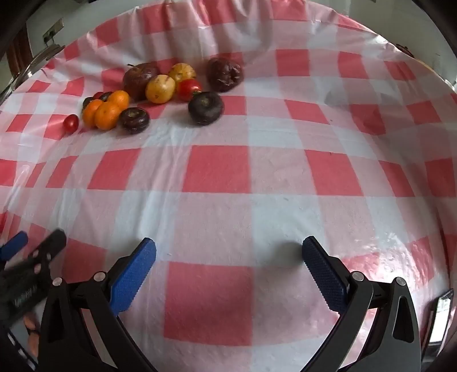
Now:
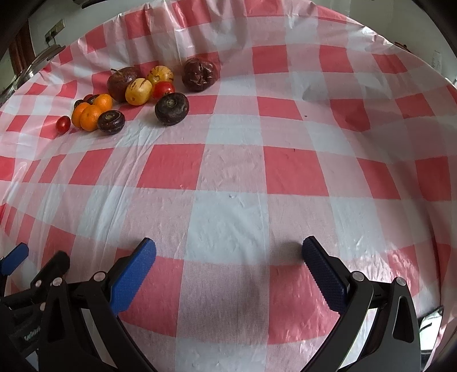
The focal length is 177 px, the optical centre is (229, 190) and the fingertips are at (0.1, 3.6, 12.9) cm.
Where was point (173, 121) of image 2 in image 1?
[210, 120]
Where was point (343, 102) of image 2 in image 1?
[361, 107]
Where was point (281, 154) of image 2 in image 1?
[321, 157]
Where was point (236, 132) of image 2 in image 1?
[277, 135]
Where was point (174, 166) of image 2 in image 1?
[222, 169]
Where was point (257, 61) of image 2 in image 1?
[280, 64]
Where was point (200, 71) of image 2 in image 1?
[229, 71]
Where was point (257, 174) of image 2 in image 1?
[306, 178]
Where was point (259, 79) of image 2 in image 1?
[283, 81]
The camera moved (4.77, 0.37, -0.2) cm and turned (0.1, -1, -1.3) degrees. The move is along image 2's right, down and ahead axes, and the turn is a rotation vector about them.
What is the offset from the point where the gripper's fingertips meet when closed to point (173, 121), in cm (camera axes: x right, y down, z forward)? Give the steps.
Match in image 1: (210, 120)
Lens distortion: too large to triangulate
Estimated depth ≈ 18.2 cm
Right of the camera ≈ -6.4 cm
Down from the camera ≈ -7.8 cm
Offset = (right, down, depth) − fingertips = (-6.4, -7.8, 18.2) − (0.1, 3.6, 12.9) = (-6.5, -11.4, 5.3) cm
Is that point where the fingertips would close? no
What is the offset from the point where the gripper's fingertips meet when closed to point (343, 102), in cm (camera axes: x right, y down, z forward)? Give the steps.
Match in image 1: (361, 107)
Lens distortion: too large to triangulate
Estimated depth ≈ 19.8 cm
Right of the camera ≈ 16.9 cm
Down from the camera ≈ -13.1 cm
Offset = (right, down, depth) − fingertips = (16.9, -13.1, 19.8) − (0.1, 3.6, 12.9) = (16.8, -16.7, 6.9) cm
Is that point where the fingertips would close? no
